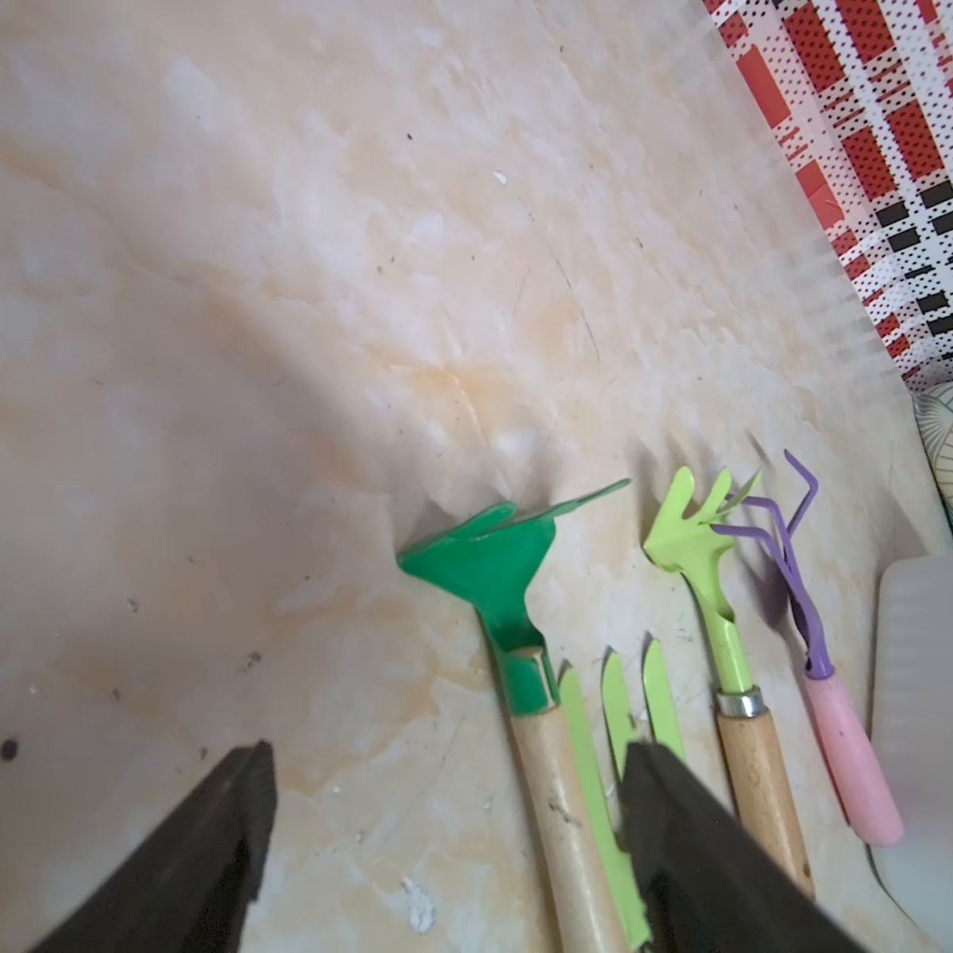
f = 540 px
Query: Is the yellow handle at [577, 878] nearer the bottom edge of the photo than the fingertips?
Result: yes
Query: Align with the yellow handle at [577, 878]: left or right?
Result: right
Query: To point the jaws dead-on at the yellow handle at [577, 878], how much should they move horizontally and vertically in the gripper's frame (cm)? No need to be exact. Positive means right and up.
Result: 4, -9
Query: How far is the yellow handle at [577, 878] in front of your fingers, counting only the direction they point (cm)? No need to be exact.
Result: 3
